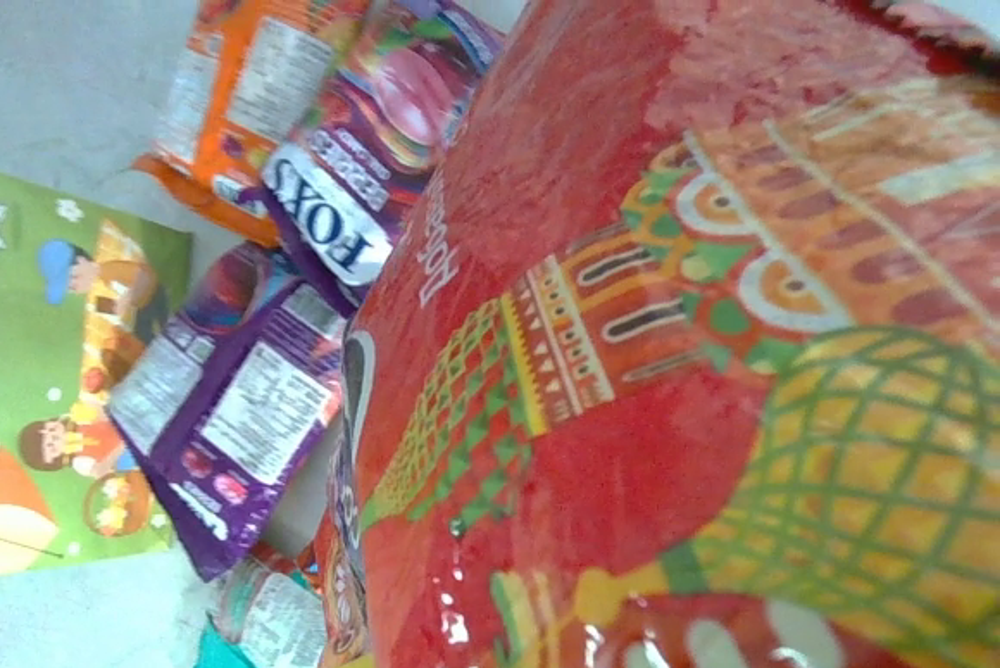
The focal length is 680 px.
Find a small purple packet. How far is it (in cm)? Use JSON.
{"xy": [231, 396], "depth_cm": 35.7}
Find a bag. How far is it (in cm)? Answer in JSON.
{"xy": [259, 59], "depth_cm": 37.7}
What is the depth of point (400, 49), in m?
0.328
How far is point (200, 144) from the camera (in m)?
0.403
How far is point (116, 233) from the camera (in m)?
0.393
